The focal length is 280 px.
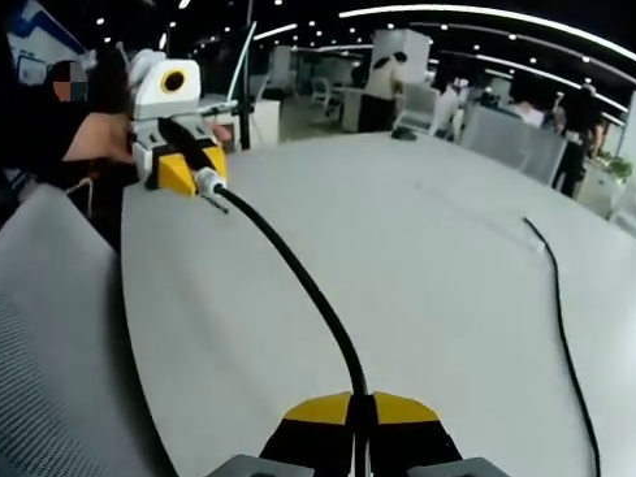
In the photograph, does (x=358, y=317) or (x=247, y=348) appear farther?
(x=358, y=317)

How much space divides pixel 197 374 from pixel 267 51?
6249mm

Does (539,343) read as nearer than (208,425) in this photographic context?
No

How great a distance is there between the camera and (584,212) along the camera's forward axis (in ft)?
1.96

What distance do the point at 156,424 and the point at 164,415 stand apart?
1.2cm

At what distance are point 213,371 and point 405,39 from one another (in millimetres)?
6286

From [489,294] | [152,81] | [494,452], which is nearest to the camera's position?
[494,452]

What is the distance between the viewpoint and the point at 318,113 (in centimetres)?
493.2

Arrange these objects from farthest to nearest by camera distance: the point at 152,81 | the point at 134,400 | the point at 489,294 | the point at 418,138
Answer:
the point at 418,138 → the point at 489,294 → the point at 152,81 → the point at 134,400

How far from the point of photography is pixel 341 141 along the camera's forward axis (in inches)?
34.67

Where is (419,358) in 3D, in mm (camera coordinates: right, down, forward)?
(93, 111, 226)

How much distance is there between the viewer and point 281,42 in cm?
483.6

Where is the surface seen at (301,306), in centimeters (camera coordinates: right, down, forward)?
(-1.8, 7.0, 28.3)

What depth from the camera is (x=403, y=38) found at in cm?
444.8

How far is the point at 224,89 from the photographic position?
0.70m

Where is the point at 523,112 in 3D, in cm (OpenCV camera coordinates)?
(194.5, -131.1, 194.5)

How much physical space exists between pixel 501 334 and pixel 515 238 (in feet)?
0.86

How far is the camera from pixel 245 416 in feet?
0.59

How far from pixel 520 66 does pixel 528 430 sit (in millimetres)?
6217

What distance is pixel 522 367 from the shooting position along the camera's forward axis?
20.2cm

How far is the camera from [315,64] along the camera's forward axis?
5125 mm

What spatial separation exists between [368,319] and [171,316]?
0.21 m

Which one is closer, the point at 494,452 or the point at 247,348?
the point at 494,452
